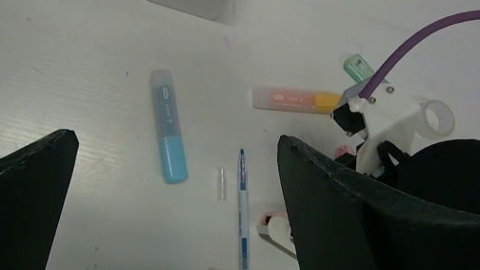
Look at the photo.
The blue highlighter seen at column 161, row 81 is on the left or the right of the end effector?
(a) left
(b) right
(a) left
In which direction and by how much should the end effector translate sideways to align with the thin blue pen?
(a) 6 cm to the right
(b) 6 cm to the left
(a) 6 cm to the right
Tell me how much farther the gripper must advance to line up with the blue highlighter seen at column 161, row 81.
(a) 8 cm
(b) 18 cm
(b) 18 cm
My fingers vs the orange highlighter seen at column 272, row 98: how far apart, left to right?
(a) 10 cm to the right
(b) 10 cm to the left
(a) 10 cm to the right
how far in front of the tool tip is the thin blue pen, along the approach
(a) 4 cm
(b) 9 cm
(b) 9 cm
